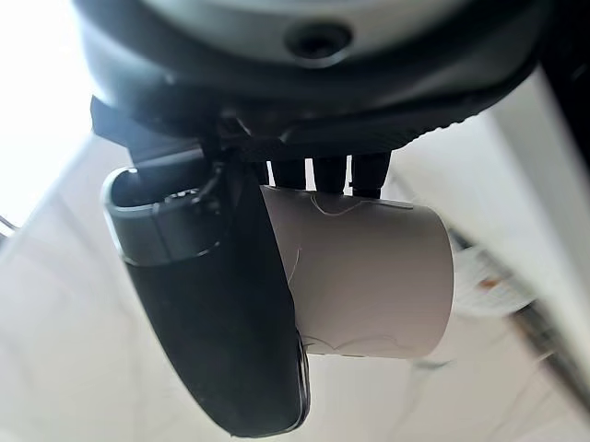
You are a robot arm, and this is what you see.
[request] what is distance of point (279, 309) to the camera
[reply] Depth: 77 mm.
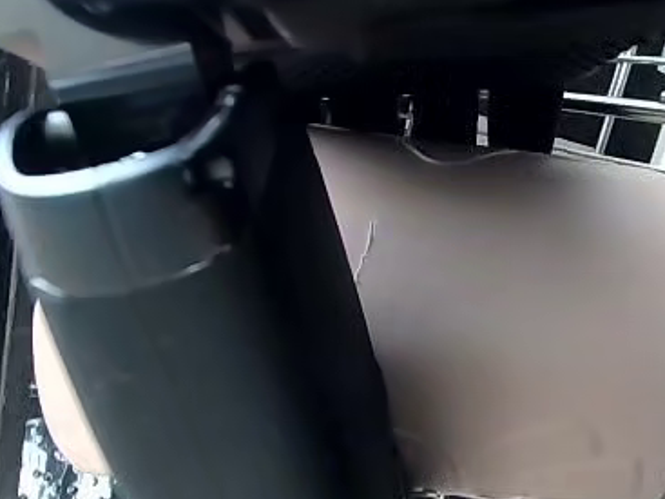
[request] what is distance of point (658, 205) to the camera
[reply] Depth: 103 mm.
